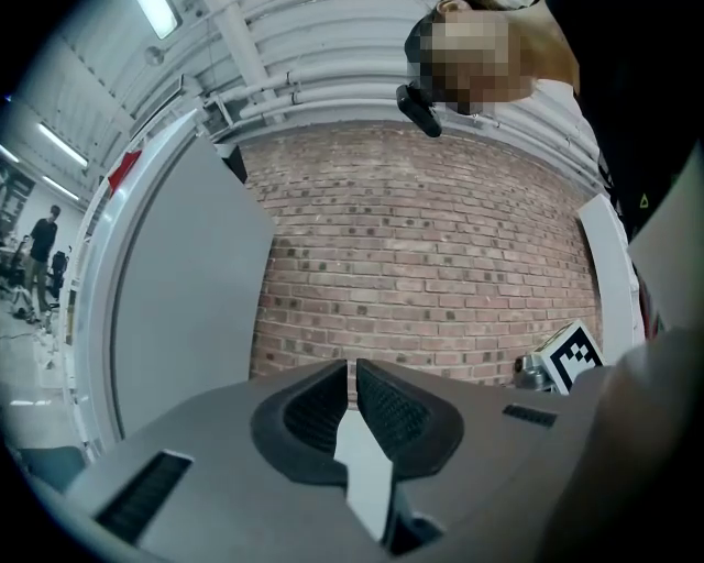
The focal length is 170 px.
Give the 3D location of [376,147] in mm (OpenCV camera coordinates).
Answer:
(164, -880, 932)

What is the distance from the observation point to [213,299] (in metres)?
0.419

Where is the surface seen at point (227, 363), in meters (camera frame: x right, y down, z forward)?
(-0.433, 0.291, 0.463)

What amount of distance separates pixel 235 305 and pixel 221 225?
0.894ft

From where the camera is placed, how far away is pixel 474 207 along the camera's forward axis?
76.4 cm

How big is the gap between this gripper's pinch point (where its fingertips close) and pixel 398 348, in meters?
0.592

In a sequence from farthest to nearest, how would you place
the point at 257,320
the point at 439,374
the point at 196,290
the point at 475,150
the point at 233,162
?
the point at 475,150 → the point at 257,320 → the point at 439,374 → the point at 233,162 → the point at 196,290

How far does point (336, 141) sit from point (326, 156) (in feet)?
0.638

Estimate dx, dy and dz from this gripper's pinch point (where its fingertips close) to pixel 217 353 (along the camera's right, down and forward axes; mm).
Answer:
(-441, 184, 314)

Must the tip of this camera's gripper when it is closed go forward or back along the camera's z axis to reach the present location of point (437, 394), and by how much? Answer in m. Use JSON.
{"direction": "back", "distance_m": 0.055}

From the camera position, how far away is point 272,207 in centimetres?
86.6

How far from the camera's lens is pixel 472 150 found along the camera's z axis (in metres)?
0.893

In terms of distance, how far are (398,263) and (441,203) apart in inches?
17.07

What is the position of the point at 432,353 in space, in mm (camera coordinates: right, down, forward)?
(331, 303, 611)

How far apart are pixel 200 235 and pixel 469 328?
101.3 cm

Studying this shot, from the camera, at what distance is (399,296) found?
2.232 ft

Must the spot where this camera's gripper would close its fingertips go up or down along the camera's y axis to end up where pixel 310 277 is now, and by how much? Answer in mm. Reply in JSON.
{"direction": "up", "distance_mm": 63}

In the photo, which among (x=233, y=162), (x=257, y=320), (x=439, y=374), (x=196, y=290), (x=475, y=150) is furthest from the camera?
(x=475, y=150)

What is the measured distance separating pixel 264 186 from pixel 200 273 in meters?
0.824

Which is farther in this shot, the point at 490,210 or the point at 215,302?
the point at 490,210

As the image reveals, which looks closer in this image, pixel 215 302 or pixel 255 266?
pixel 215 302

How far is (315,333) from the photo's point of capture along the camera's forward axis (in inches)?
26.34

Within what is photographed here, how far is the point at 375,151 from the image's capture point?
36.36 inches

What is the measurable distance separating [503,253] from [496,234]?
0.358ft

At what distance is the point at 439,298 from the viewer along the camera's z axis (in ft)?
2.181

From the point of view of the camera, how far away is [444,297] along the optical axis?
664mm

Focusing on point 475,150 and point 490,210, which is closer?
point 490,210
